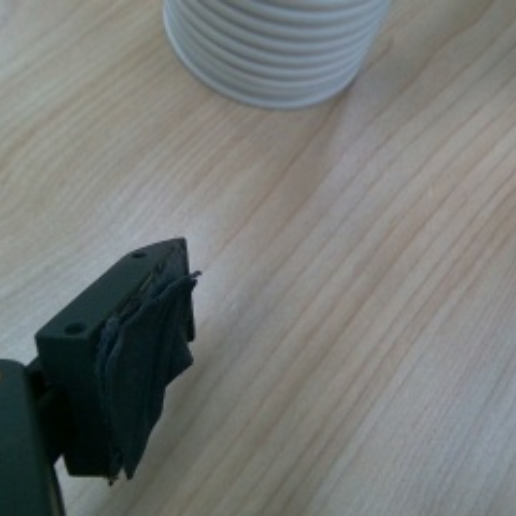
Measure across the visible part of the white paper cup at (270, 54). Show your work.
True size ≈ 6.1 cm
Edges: (179, 54), (366, 54)
Size in the image = 366 - 179 = 187 px
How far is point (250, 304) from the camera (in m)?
0.134
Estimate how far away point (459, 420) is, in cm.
13.8
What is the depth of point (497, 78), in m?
0.190
